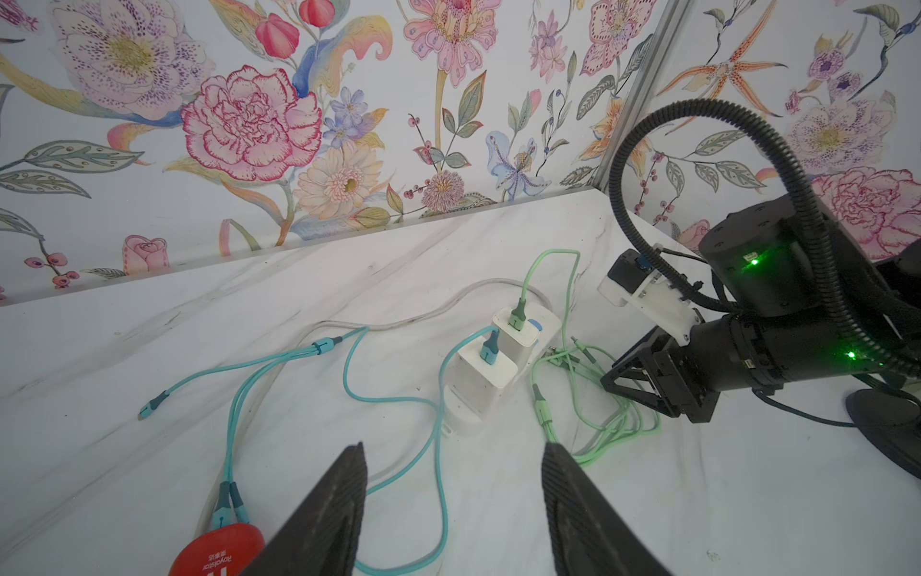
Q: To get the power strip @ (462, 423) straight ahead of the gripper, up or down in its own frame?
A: Move down.
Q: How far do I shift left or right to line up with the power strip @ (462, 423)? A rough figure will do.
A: That's 6 mm to the right.
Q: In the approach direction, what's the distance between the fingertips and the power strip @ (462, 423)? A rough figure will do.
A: Approximately 158 mm.
